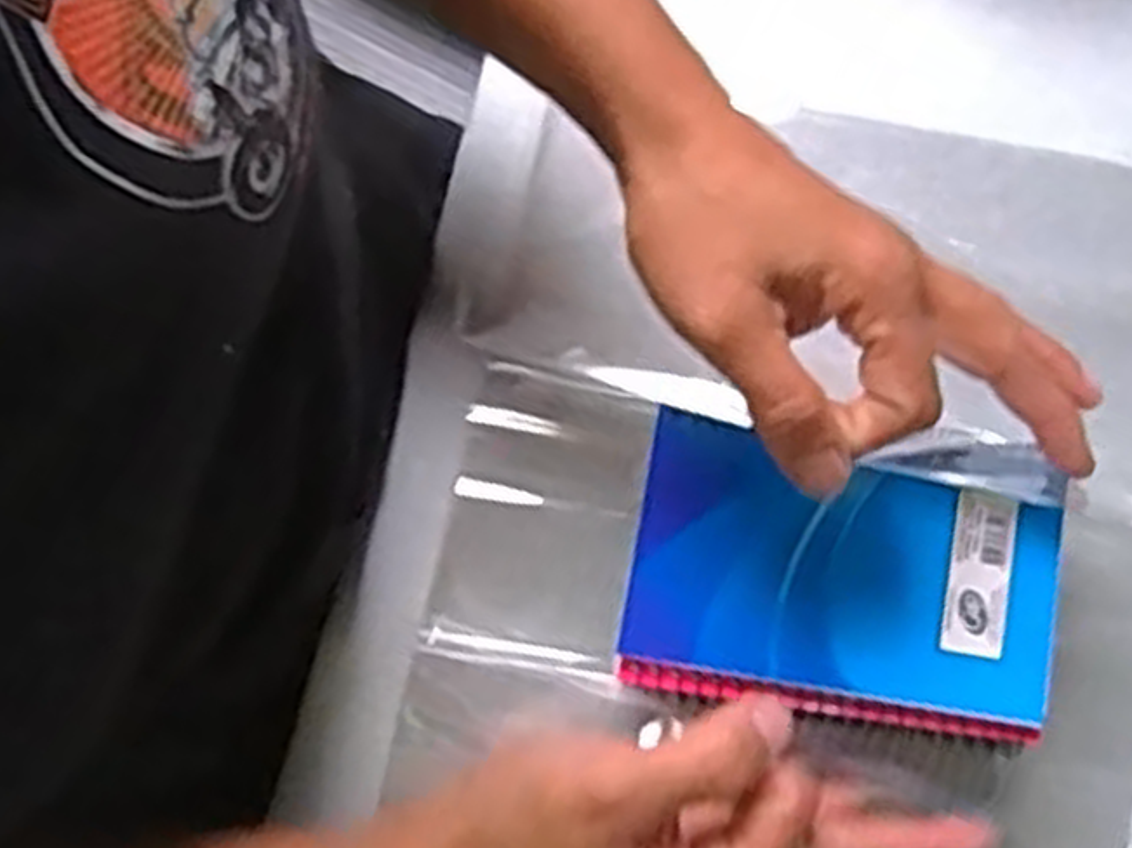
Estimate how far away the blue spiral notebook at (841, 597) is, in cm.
41.1
